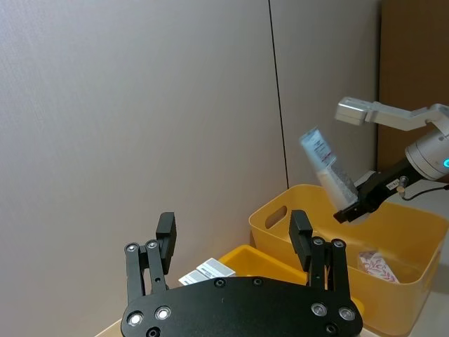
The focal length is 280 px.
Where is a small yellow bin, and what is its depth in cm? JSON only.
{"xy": [245, 260], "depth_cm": 55.2}
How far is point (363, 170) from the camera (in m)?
0.901
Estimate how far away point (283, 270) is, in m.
0.479
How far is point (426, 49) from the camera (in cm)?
72.4
